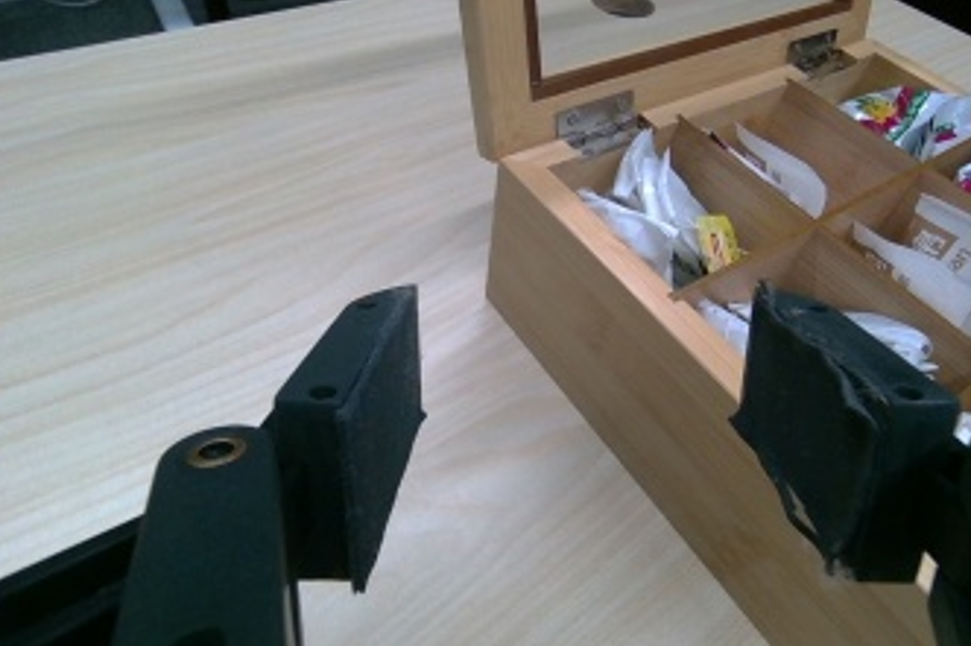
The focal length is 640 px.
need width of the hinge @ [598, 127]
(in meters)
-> 0.018 meters
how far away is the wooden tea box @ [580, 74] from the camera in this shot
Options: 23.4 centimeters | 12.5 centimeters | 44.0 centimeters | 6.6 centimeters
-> 23.4 centimeters
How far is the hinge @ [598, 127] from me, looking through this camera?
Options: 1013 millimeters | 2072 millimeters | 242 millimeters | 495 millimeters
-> 242 millimeters
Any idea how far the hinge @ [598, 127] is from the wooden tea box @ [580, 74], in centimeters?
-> 2.0 centimeters
